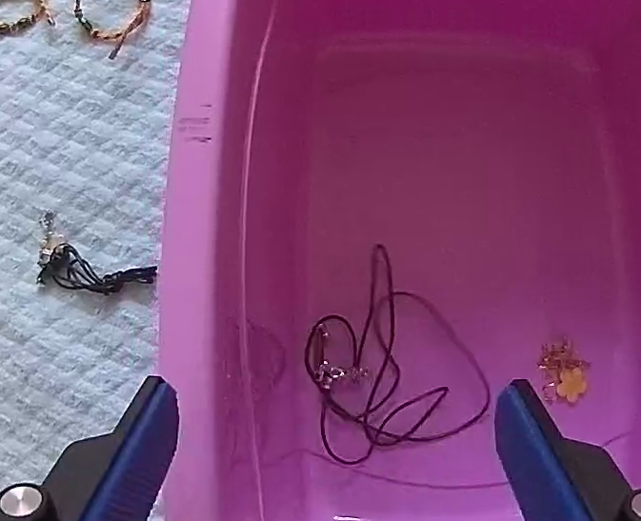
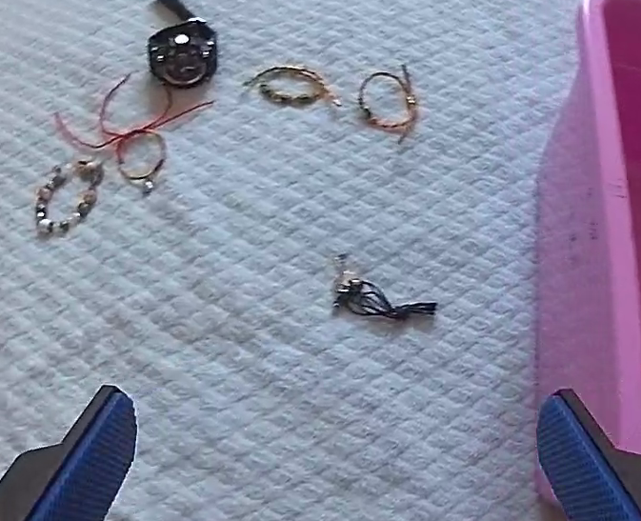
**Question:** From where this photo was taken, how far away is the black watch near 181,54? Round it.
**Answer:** About 49 cm

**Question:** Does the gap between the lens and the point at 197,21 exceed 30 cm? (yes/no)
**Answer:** Yes

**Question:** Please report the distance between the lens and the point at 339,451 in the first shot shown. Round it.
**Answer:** About 32 cm

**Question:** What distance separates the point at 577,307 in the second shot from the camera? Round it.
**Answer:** About 33 cm

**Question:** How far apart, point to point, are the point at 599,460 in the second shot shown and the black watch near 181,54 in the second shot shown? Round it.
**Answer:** About 48 cm

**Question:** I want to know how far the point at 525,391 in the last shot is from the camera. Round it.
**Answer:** About 42 cm

